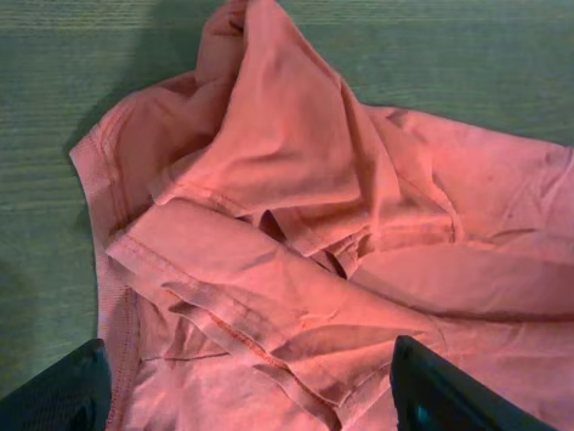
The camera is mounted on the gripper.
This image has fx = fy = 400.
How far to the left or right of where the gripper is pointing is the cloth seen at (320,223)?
4.0 centimetres right.

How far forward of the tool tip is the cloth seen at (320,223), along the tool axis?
Around 13.9 centimetres.

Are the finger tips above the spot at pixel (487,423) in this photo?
Yes.

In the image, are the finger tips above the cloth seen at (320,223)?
No.

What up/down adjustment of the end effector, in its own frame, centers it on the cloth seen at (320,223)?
3.4 centimetres down.

